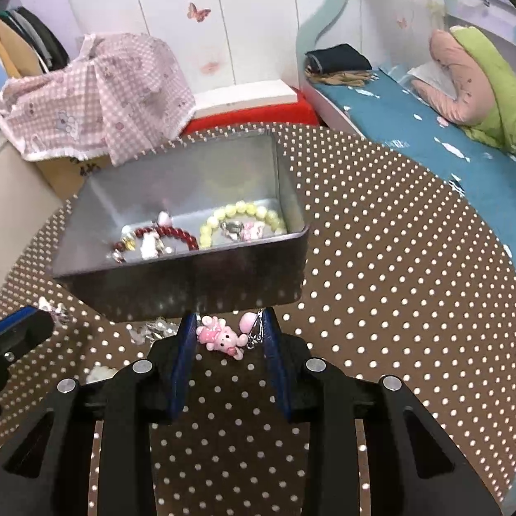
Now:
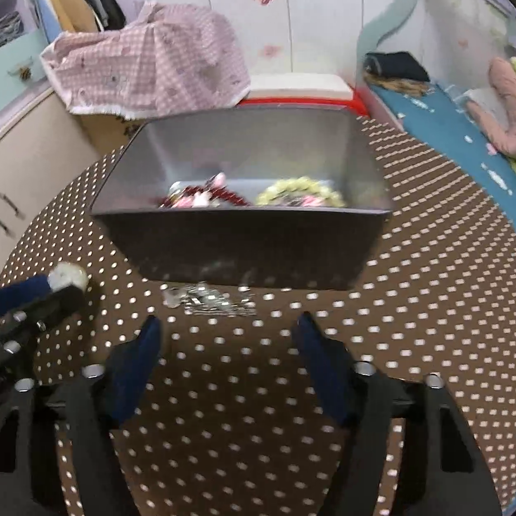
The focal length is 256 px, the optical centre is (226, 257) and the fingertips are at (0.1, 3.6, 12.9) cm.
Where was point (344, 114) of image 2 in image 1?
[269, 137]
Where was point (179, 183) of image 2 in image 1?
[128, 227]
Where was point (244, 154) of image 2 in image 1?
[186, 189]
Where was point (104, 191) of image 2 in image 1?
[62, 248]
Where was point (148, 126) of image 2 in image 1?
[90, 179]
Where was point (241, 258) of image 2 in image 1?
[190, 292]
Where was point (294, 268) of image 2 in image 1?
[239, 292]
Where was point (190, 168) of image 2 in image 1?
[137, 211]
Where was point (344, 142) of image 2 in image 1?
[273, 162]
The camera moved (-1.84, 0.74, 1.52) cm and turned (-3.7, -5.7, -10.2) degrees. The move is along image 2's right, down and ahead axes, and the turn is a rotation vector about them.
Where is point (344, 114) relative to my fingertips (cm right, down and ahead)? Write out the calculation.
Match in image 1: (269, 137)
Lens distortion: too large to triangulate
Estimated depth: about 13.3 cm
Right of the camera: about 7.5 cm
Down from the camera: about -9.2 cm
From the fingertips = (right, down, depth) - fingertips = (7.5, -9.2, 13.3) - (0.1, 3.6, 12.9) = (7.4, -12.8, 0.4) cm
Between the fingers? no
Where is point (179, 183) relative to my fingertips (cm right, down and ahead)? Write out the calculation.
Match in image 1: (128, 227)
Lens distortion: too large to triangulate
Estimated depth: about 20.7 cm
Right of the camera: about -4.0 cm
Down from the camera: about -6.3 cm
From the fingertips = (right, down, depth) - fingertips = (-4.0, -6.3, 20.7) - (0.1, 3.6, 12.9) = (-4.1, -9.9, 7.8) cm
Between the fingers? no
